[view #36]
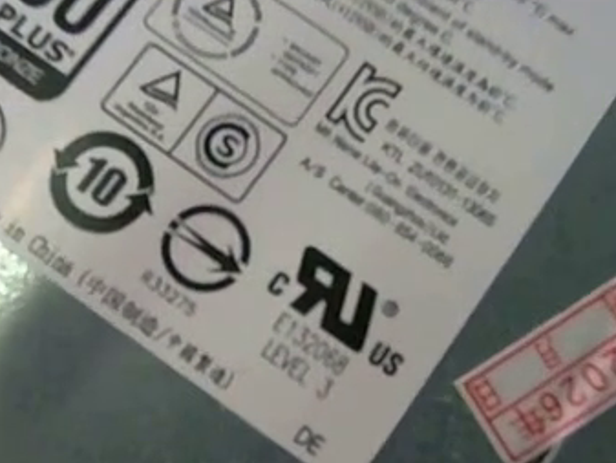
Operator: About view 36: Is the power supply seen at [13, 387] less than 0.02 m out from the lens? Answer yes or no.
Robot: No.
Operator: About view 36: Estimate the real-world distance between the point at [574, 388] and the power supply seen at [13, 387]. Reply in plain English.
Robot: Approximately 0.037 m.
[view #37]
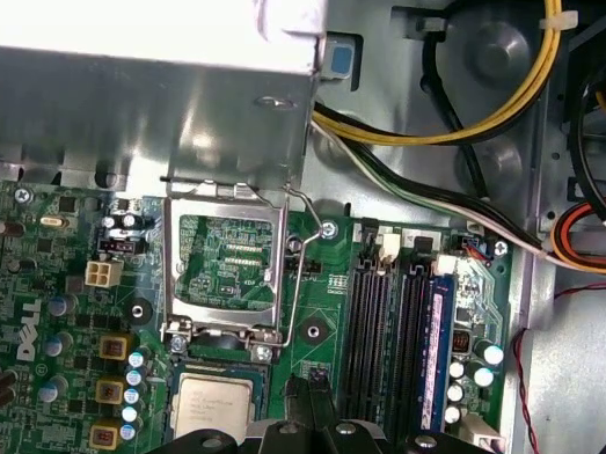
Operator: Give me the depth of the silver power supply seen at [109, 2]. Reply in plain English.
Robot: 0.054 m or so.
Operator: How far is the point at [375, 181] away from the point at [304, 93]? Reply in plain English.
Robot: It comes to 0.131 m.
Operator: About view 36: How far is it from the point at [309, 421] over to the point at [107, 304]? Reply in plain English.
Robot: Roughly 0.015 m in a straight line.
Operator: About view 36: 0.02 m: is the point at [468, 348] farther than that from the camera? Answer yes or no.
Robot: Yes.
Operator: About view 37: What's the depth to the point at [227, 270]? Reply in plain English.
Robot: It's 0.195 m away.
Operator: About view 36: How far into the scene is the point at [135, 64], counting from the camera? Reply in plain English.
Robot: 0.050 m from the camera.
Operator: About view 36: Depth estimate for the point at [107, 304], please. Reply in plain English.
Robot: It's 0.047 m away.
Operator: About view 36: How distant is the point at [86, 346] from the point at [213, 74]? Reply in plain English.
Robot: Somewhere around 0.020 m.
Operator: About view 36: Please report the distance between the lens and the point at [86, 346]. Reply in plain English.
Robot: Close to 0.046 m.
